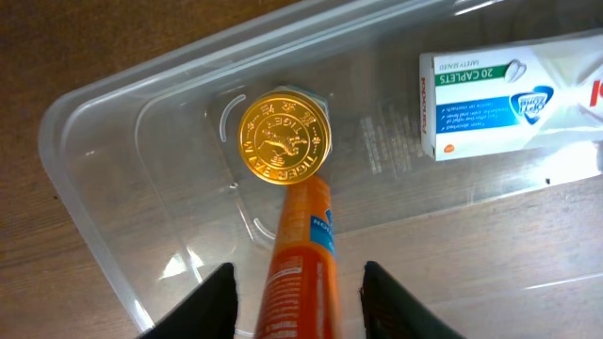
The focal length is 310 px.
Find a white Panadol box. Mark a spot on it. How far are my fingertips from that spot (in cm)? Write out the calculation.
Where the fingertips would meet: at (299, 278), depth ≈ 9.5 cm
White Panadol box: at (512, 97), depth ≈ 13.9 cm
Ahead = object depth − fingertip depth = 13.9 − 9.5 = 4.4 cm
Right of the fingertips ≈ 9.7 cm
Down from the fingertips ≈ -6.7 cm
Distance = √(ahead² + right² + down²) = √(4.4² + 9.7² + (-6.7)²) = 12.6 cm
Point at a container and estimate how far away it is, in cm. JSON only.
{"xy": [174, 212], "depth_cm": 20.9}
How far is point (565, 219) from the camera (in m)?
0.191
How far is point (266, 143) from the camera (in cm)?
13.1
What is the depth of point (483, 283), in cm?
21.0
